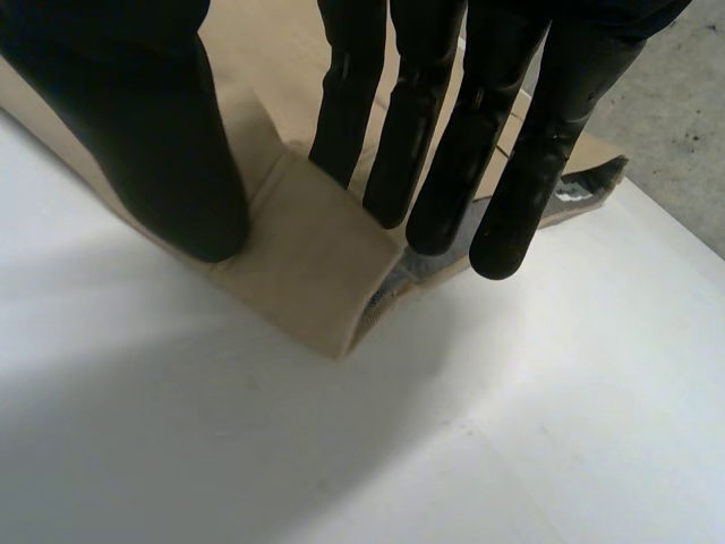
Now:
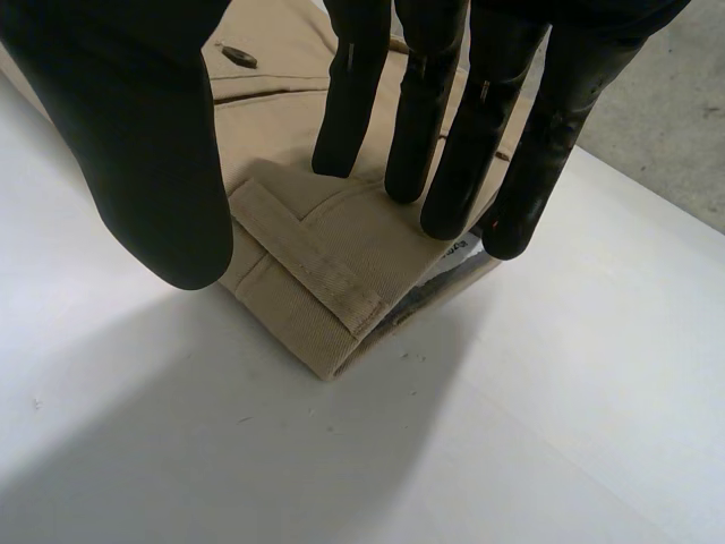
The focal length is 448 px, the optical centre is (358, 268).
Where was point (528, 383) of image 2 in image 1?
[599, 509]
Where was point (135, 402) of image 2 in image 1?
[103, 373]
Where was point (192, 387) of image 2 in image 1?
[175, 376]
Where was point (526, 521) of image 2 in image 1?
out of view
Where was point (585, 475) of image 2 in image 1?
out of view
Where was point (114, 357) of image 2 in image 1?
[104, 314]
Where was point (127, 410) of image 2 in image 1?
[90, 379]
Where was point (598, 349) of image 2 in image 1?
[706, 496]
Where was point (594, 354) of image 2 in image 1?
[698, 500]
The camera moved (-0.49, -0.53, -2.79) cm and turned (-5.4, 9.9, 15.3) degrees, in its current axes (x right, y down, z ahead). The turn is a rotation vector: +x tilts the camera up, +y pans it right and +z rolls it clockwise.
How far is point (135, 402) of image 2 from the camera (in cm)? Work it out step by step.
Same point in image 1: (103, 373)
Lens distortion: small
Without the rotation = (103, 373) rotated by (5.4, -9.9, -15.3) degrees = (34, 419)
Shift in x = 34 - 135 = -101 px
Pixels from centre = 34 - 358 = -324 px
Depth = (focal length * move right - pixels from centre * move ahead) / shift = (448 * (-0.49) - (-324) * (-2.79)) / (-101) = (-219.52 - 903.96) / (-101) = -1123.48 / (-101) = 11.1 cm
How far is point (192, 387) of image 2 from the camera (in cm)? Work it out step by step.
Same point in image 1: (175, 376)
Lens distortion: small
Without the rotation = (175, 376) rotated by (5.4, -9.9, -15.3) degrees = (117, 397)
Shift in x = 117 - 192 = -75 px
Pixels from centre = 117 - 358 = -241 px
Depth = (focal length * move right - pixels from centre * move ahead) / shift = (448 * (-0.49) - (-241) * (-2.79)) / (-75) = (-219.52 - 672.39) / (-75) = -891.91 / (-75) = 11.9 cm
